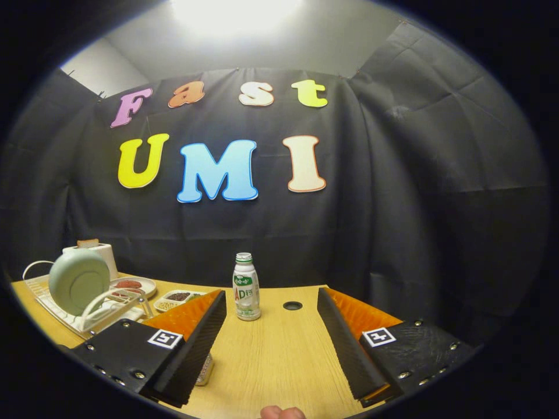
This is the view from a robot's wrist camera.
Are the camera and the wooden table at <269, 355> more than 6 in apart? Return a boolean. true
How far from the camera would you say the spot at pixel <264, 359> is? It's roughly 9.3 in from the lens.
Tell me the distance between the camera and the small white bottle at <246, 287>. It's roughly 15.1 in from the lens.
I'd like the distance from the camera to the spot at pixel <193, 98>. The camera is 29.9 in from the spot at pixel <193, 98>.
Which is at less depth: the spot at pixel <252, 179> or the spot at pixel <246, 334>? Looks like the spot at pixel <246, 334>.
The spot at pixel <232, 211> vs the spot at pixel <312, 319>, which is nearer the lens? the spot at pixel <312, 319>
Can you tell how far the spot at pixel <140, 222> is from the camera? About 26.8 in.
